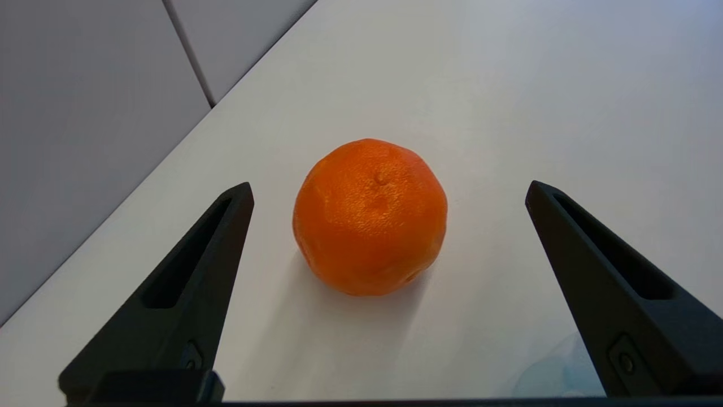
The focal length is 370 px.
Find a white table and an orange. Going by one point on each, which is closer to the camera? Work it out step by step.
White table: at (507, 102), depth ≈ 28.0 cm
Orange: at (369, 217), depth ≈ 14.9 cm
Comparison: 14.9 < 28.0
Closer: orange
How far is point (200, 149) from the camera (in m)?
0.26
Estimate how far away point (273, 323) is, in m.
0.20
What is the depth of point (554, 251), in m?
0.10
